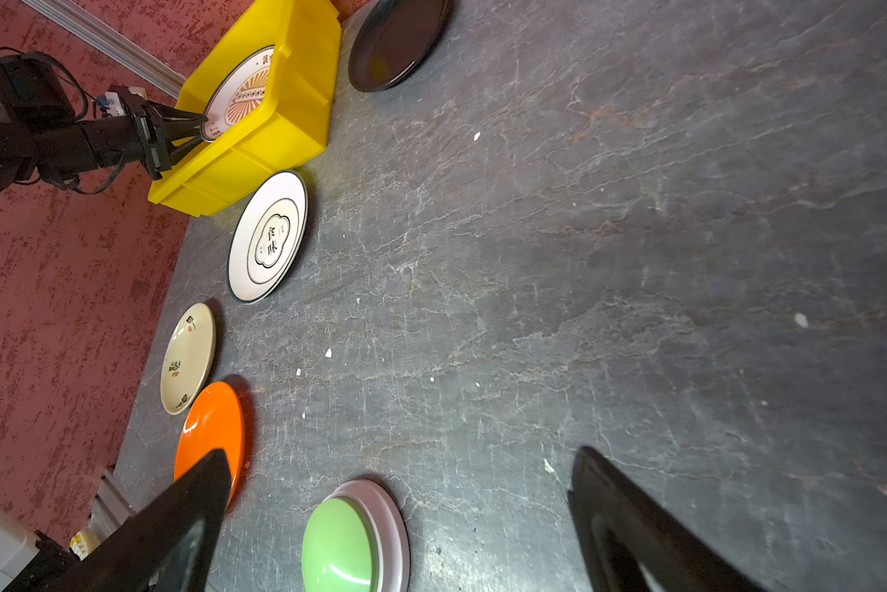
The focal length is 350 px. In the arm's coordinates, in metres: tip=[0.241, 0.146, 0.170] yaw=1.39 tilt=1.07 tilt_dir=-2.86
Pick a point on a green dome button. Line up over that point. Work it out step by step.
Green dome button: at (340, 558)
Going straight down, the gripper lands at: (559, 456)
Offset right in the picture ≈ -0.146 m
Offset up in the picture ≈ -0.059 m
Picture right, in the arm's axes = (cos(yaw), sin(yaw)) = (cos(1.39), sin(1.39)) = (0.180, 0.984)
Picture up, in the arm's axes = (-sin(yaw), cos(yaw)) = (-0.984, 0.180)
Move = offset right * picture right + offset up * picture up = -0.146 * (0.180, 0.984) + (-0.059) * (-0.984, 0.180) = (0.032, -0.154) m
Goal = tip + move = (0.241, 0.146) + (0.032, -0.154) = (0.273, -0.008) m
Length of the move = sqrt(0.032^2 + (-0.154)^2) = 0.157 m
Lined up to begin with (within 0.02 m)? 0.157 >= 0.02, so no
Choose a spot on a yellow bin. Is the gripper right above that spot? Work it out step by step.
Yellow bin: at (278, 137)
Going straight down, the gripper lands at: (559, 456)
Offset right in the picture ≈ -0.253 m
Offset up in the picture ≈ 0.337 m
Picture right, in the arm's axes = (cos(yaw), sin(yaw)) = (cos(1.39), sin(1.39)) = (0.180, 0.984)
Picture up, in the arm's axes = (-sin(yaw), cos(yaw)) = (-0.984, 0.180)
Move = offset right * picture right + offset up * picture up = -0.253 * (0.180, 0.984) + 0.337 * (-0.984, 0.180) = (-0.377, -0.188) m
Goal = tip + move = (0.241, 0.146) + (-0.377, -0.188) = (-0.136, -0.042) m
Length of the move = sqrt((-0.377)^2 + (-0.188)^2) = 0.421 m
Lined up (within 0.02 m)? 0.421 >= 0.02, so no
